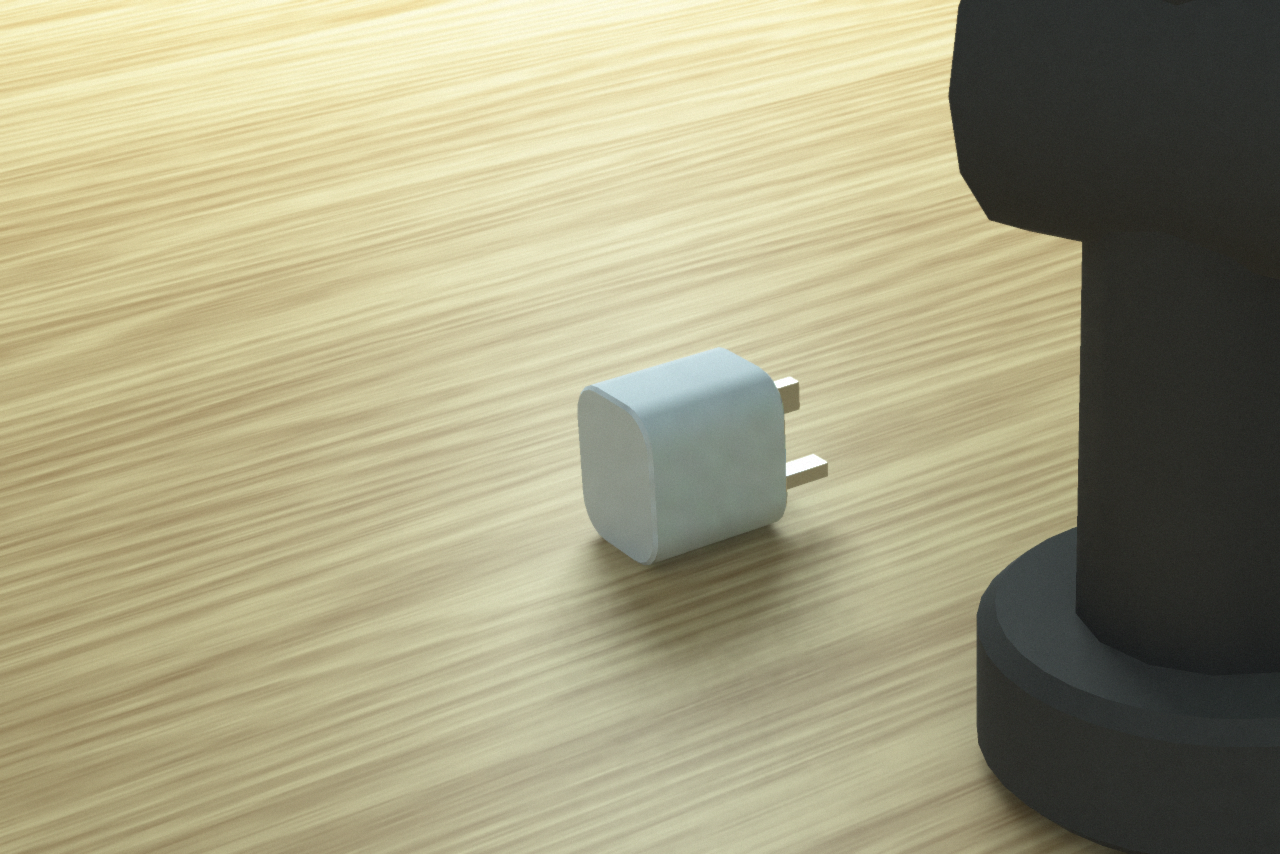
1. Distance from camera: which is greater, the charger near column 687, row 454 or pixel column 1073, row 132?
the charger near column 687, row 454
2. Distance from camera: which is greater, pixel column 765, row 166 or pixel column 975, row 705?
pixel column 765, row 166
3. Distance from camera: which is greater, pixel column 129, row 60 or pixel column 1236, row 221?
pixel column 129, row 60
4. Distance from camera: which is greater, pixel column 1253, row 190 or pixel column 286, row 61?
pixel column 286, row 61
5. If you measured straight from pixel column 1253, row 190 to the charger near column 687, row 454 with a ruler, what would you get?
approximately 20.7 cm
